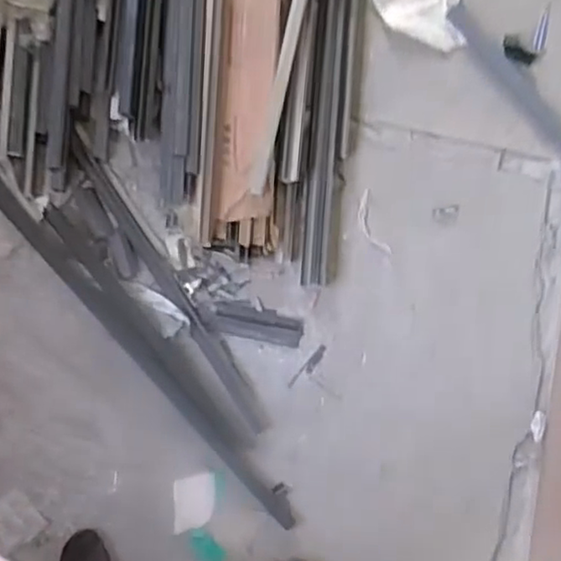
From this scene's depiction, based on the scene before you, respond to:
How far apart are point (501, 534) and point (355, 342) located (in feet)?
1.68

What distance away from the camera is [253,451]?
122.8 cm

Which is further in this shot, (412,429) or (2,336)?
(412,429)

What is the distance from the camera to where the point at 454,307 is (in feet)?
4.54

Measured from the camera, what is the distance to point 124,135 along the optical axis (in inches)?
49.06

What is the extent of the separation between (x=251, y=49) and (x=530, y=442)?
3.135 feet

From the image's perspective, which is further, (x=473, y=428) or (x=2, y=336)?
(x=473, y=428)

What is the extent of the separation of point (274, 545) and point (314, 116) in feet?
2.75

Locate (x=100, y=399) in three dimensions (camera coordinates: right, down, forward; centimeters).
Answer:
(-34.0, 22.7, 116.7)

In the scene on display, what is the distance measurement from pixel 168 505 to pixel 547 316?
34.63 inches

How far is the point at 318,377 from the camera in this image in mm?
1276

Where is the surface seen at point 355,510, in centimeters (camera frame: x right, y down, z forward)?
(15.0, 46.9, 125.2)

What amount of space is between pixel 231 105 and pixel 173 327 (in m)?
0.42

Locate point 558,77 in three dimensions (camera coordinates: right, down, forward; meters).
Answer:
(0.580, -0.411, 1.479)

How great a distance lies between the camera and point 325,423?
4.157 feet

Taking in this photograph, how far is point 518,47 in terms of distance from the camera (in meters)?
1.47

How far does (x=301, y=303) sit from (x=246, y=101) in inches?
15.15

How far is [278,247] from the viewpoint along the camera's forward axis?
1.27 m

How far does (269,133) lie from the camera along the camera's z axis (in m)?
1.25

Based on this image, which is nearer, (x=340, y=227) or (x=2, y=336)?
(x=2, y=336)

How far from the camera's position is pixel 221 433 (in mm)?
1219
